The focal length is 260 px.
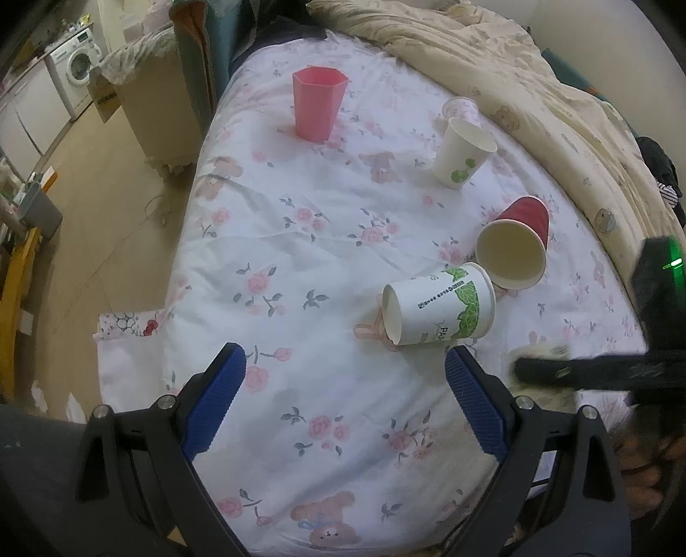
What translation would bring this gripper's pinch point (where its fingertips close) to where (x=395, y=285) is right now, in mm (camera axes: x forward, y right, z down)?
(73, 39, -27)

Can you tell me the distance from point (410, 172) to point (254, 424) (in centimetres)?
32.8

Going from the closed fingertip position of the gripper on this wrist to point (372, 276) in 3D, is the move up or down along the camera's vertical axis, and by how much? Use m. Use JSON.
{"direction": "up", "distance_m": 0.034}

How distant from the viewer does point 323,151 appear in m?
0.309

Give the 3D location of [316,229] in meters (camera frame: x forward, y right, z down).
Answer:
(0.261, -0.029, -0.046)

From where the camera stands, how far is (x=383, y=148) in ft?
1.085

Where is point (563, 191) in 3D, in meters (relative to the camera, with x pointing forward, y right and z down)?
(0.370, 0.434, -0.166)

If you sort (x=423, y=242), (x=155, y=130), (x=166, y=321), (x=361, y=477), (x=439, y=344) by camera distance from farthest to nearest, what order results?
(x=155, y=130) → (x=423, y=242) → (x=439, y=344) → (x=166, y=321) → (x=361, y=477)

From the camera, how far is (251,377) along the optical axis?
18.3 cm

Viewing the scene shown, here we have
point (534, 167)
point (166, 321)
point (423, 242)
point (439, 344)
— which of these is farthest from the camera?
point (534, 167)

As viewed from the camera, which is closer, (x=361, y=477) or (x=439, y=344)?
(x=361, y=477)

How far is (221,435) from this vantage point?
0.153m

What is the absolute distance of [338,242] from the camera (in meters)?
0.259

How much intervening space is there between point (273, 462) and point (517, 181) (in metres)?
0.507

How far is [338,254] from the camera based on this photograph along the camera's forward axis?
0.253m

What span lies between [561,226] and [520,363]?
0.338m

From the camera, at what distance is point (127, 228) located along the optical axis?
71.9 centimetres

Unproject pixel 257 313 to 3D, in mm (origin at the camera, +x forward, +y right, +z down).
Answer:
(211, -73, 32)

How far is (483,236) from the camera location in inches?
10.09

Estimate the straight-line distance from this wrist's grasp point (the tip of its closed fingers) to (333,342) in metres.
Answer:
0.088

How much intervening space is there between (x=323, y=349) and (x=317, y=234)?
113 mm

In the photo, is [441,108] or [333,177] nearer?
[333,177]

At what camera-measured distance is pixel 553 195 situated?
0.350m

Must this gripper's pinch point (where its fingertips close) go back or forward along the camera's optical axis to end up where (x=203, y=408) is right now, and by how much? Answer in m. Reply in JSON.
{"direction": "back", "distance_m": 0.060}

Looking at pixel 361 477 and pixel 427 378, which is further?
pixel 427 378

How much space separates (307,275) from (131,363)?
0.518 metres

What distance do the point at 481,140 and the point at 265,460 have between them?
0.407 m
